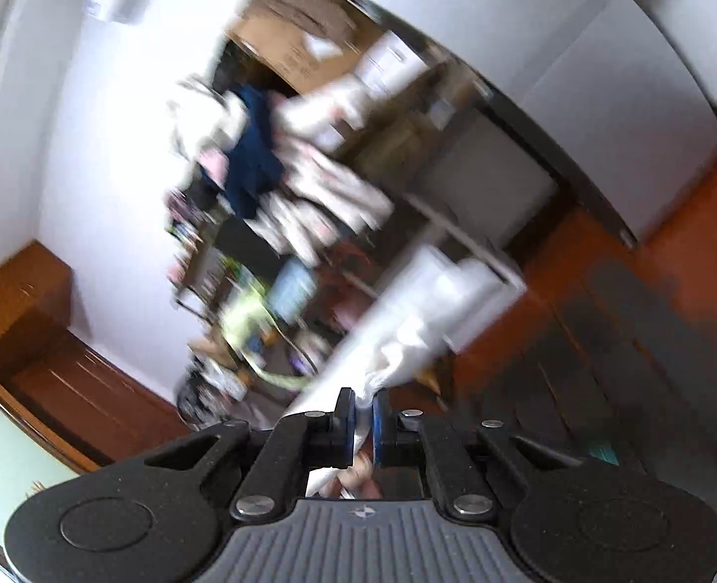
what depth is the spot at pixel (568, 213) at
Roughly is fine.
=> The spot at pixel (568, 213) sits about 134 cm away.
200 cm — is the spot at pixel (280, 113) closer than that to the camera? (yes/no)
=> yes
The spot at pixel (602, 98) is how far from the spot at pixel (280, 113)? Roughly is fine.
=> Around 86 cm, point to point.
